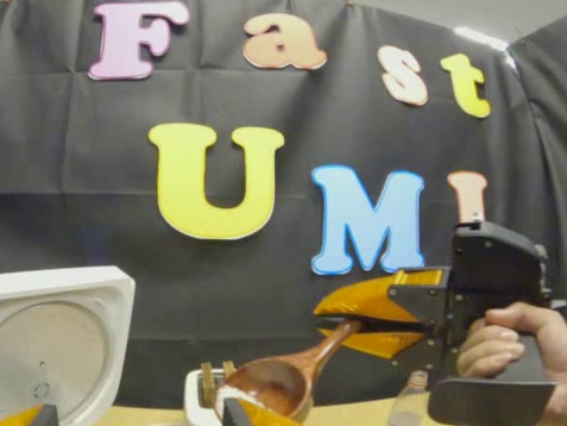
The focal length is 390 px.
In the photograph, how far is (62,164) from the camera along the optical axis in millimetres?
854

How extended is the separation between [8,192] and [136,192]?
13.65 inches

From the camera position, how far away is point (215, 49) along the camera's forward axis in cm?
102.6

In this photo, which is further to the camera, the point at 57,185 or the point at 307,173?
the point at 307,173

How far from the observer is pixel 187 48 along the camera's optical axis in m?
1.00

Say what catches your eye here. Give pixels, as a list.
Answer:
- wooden spoon (279,378)

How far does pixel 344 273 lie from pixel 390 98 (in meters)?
0.64

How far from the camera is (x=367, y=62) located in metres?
1.15

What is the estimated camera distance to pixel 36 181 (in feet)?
2.70

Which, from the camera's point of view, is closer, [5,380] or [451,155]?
[5,380]

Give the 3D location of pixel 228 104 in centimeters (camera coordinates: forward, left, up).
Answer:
(101.7, 13.5, 34.4)

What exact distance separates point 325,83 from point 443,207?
0.56 meters

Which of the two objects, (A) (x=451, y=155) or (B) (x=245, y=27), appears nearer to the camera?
(B) (x=245, y=27)

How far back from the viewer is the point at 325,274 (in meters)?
1.03

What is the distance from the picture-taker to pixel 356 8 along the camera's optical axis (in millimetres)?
1180

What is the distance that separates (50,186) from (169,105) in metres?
0.41

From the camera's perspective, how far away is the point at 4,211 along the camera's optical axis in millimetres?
778

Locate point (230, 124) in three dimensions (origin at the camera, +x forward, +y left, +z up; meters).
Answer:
(1.011, 0.135, 0.275)
